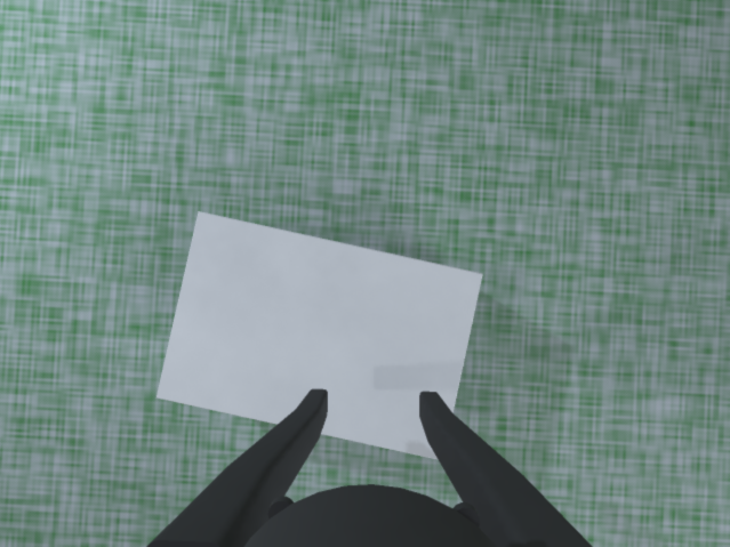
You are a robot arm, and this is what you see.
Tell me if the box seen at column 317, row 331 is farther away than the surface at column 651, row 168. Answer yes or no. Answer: No
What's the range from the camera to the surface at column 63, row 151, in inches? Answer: 9.5 inches.
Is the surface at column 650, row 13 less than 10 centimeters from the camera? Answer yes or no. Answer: No
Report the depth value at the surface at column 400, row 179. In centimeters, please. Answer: Looks like 24.2 centimeters.
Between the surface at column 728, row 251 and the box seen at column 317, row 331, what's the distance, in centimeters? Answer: roughly 35.9 centimeters
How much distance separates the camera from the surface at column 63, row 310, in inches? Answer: Estimated at 9.5 inches.
